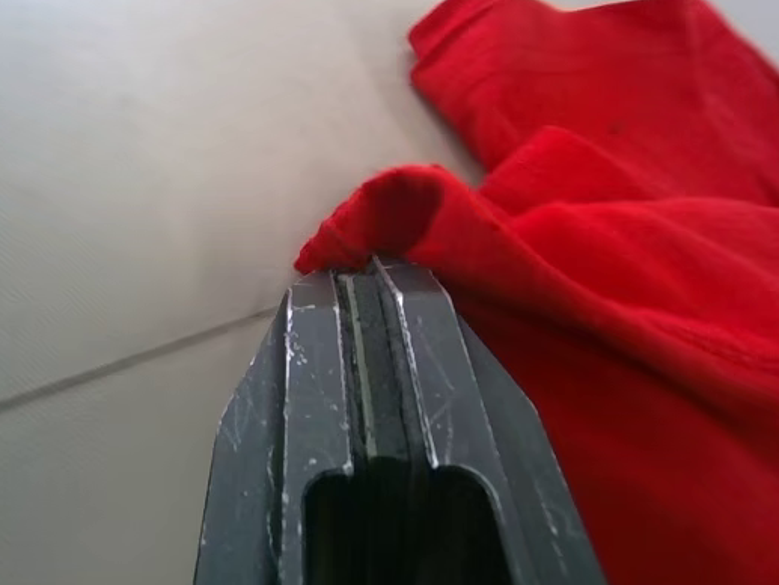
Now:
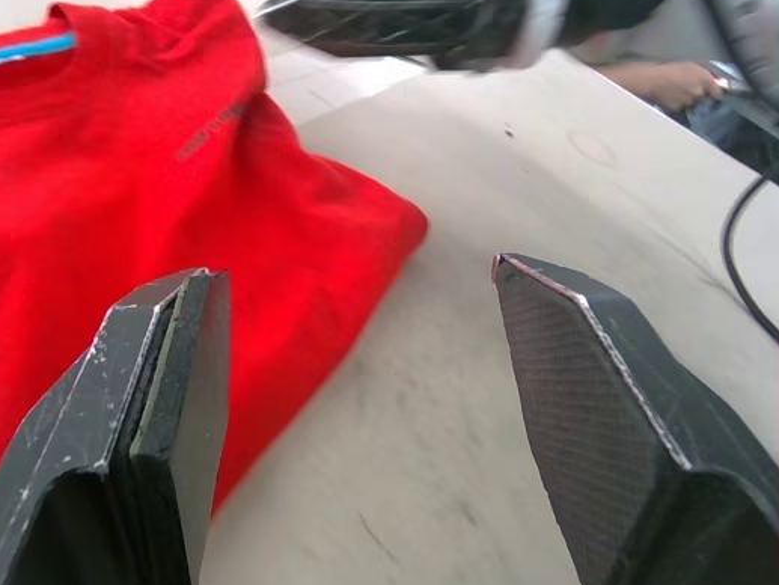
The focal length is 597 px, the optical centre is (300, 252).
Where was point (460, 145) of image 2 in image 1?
out of view
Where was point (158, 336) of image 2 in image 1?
on the gripper
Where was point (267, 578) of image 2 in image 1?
out of view
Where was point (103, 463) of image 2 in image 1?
on the gripper
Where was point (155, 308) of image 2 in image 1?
on the gripper
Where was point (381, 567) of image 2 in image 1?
out of view
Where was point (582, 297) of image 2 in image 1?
on the gripper
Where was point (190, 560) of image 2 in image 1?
on the gripper
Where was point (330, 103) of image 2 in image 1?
out of view
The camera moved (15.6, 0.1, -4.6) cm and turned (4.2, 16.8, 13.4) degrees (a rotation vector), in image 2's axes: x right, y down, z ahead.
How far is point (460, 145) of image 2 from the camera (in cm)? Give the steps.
In image 1: out of view, so can't triangulate
Depth ≈ 37.1 cm
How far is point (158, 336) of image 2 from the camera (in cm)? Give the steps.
In image 1: it moves with the camera, so can't triangulate
Depth ≈ 6.8 cm
